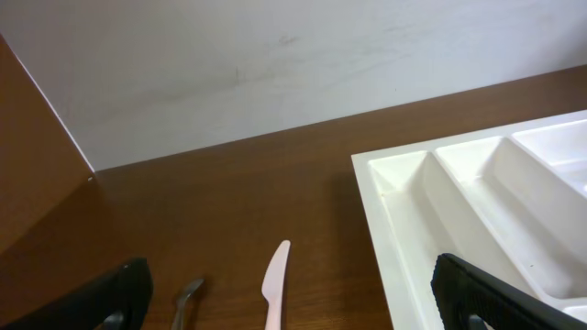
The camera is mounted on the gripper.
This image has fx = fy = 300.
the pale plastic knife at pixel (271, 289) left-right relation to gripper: left
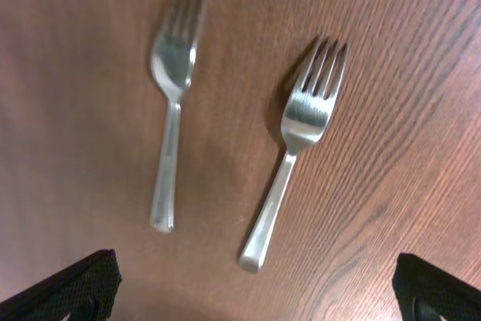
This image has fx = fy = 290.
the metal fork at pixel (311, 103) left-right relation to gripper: right
